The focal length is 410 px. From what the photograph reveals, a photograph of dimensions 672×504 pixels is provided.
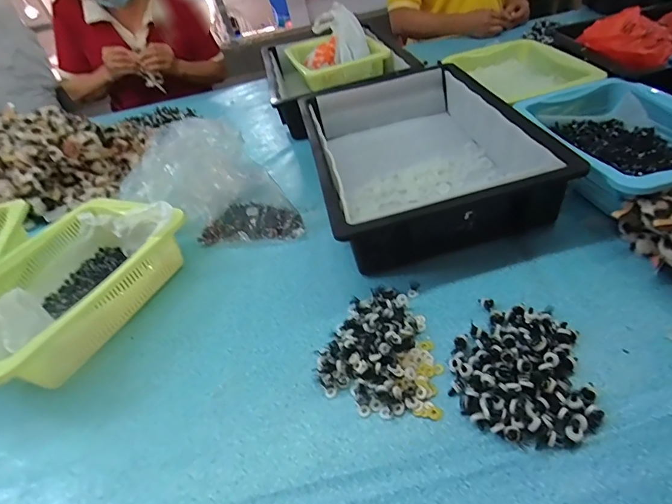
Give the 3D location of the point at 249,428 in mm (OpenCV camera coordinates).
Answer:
(-82, 171, 403)

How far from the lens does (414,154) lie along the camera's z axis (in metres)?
0.69

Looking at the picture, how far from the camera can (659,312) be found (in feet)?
1.26

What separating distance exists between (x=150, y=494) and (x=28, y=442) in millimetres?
168

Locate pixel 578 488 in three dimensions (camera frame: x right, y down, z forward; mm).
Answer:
(188, 183, 296)

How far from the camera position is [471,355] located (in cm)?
39.6

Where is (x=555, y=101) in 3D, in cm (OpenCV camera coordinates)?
(35.1, -24.0, 61.5)

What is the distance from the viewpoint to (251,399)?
1.400ft

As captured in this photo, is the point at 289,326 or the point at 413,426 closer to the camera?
the point at 413,426

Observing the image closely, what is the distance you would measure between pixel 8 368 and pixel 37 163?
479 mm

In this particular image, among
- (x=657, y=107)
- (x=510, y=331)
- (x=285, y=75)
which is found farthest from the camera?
(x=285, y=75)

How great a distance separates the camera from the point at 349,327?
17.92 inches

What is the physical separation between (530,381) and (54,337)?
1.630 feet

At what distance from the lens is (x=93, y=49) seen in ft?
4.08

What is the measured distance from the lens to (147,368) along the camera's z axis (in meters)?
0.49

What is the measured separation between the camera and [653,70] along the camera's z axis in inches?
23.62

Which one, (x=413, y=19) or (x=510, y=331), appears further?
(x=413, y=19)

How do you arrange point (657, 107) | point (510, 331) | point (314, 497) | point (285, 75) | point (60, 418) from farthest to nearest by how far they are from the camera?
point (285, 75) > point (657, 107) > point (60, 418) > point (510, 331) > point (314, 497)

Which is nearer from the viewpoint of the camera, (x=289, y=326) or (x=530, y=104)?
(x=289, y=326)

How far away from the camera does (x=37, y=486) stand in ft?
1.35

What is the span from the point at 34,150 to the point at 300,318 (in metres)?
0.62

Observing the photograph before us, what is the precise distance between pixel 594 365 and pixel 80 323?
552 millimetres

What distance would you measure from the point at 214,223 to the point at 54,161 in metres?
0.38
